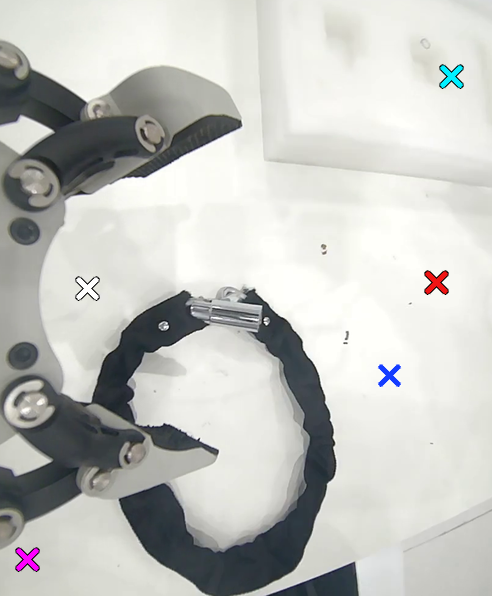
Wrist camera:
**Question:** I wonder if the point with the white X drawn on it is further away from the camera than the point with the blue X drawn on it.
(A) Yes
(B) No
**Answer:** B

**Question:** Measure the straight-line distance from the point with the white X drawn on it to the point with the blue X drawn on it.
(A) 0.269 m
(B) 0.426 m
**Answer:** A

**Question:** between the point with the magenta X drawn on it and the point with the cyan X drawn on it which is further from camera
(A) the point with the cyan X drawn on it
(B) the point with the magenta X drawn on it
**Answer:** A

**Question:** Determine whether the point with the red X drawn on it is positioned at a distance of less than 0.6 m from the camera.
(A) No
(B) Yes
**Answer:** B

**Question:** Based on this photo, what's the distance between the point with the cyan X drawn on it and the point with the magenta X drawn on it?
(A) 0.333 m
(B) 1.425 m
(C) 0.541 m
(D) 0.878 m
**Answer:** C

